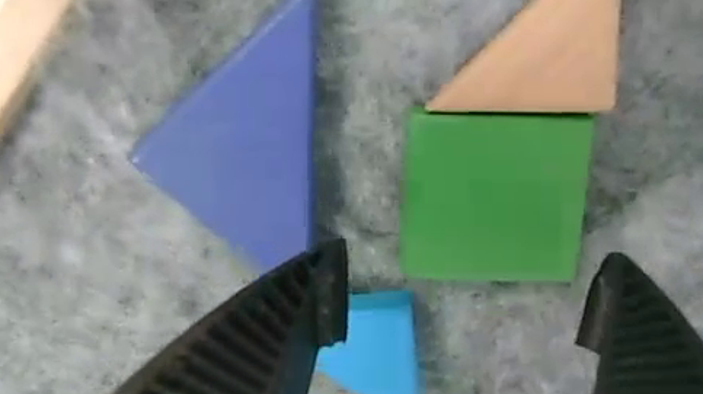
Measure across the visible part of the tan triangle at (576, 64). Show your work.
Real size ≈ 2.5 cm
Edge pixels: (523, 9), (614, 103)
Apparent size = √((614 − 523)² + (103 − 9)²) = 131 px
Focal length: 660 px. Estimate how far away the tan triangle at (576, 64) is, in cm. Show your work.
Distance from the camera = focal length × real size ÷ apparent size = 660 × 2.5 ÷ 131 = 12.6 cm
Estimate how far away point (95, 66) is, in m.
0.128
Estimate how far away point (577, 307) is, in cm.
14.7
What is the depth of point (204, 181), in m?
0.129
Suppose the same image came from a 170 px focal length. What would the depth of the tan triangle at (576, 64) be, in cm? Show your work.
Distance from the camera = focal length × real size ÷ apparent size = 170 × 2.5 ÷ 131 = 3.2 cm
